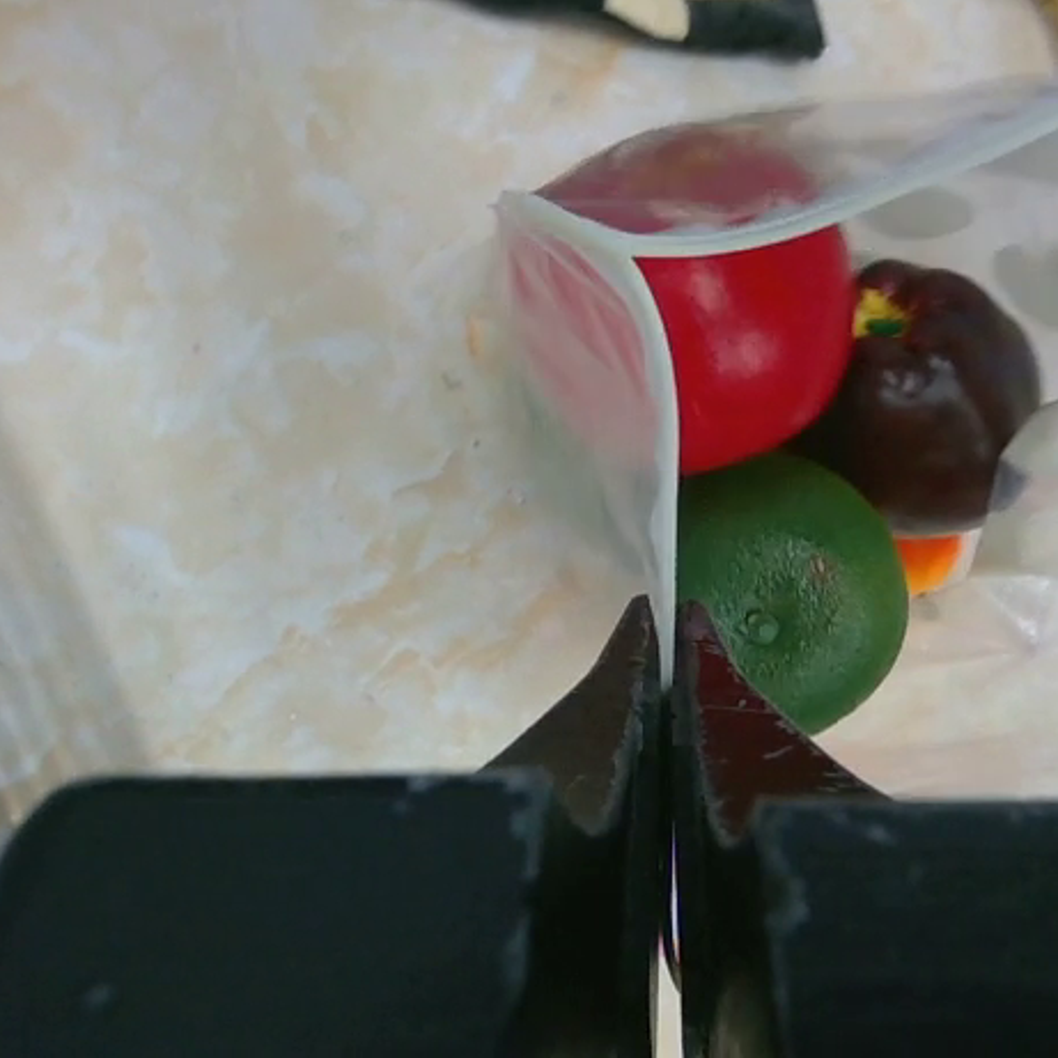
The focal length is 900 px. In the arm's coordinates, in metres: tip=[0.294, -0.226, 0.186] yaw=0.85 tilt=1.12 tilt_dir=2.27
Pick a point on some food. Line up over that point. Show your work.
Food: pixel (788, 563)
Going straight down, the gripper lands at: (530, 672)
Gap right in the image: about 0.037 m
Gap up in the image: about 0.018 m
Image right, in the arm's axes = (cos(yaw), sin(yaw)) = (cos(0.85), sin(0.85)) = (0.660, 0.751)
Image up, in the arm's axes = (-sin(yaw), cos(yaw)) = (-0.751, 0.660)
Move = gap right * image right + gap up * image up = 0.037 * (0.660, 0.751) + 0.018 * (-0.751, 0.660) = (0.011, 0.040) m
Goal = tip + move = (0.294, -0.226) + (0.011, 0.040) = (0.305, -0.186) m
Distance to move = sqrt(0.011^2 + 0.040^2) = 0.041 m
Lined up to begin with (within 0.02 m)? 0.041 >= 0.02, so no
